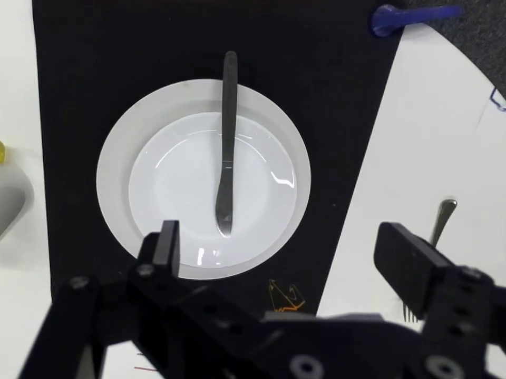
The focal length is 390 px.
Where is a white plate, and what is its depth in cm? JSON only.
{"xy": [181, 107], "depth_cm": 38.7}
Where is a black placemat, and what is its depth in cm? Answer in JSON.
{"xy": [120, 48], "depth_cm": 37.9}
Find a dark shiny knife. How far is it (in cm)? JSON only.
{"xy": [230, 75], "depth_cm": 36.0}
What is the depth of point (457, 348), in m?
0.081
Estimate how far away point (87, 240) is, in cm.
46.9
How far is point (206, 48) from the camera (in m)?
0.382
